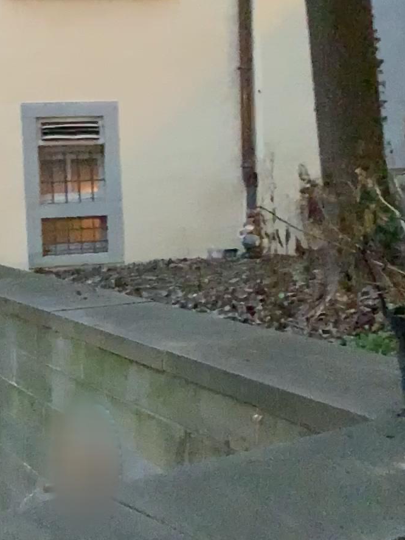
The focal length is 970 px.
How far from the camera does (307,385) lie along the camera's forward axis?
2.49m

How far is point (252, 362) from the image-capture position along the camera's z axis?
2741 mm

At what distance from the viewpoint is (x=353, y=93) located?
480 cm

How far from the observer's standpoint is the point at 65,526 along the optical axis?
58.2 inches

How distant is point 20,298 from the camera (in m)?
4.15

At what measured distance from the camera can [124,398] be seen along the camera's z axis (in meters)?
3.25

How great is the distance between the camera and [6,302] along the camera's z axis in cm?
423

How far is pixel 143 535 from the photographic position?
1.44 meters

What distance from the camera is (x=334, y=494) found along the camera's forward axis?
1632 mm
